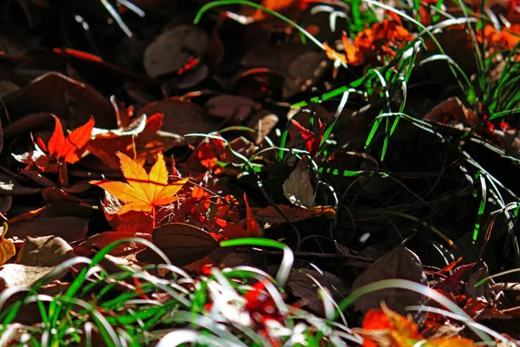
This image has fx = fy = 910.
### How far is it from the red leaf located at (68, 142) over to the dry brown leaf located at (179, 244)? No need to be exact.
13 cm

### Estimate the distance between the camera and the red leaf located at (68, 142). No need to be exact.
63 cm

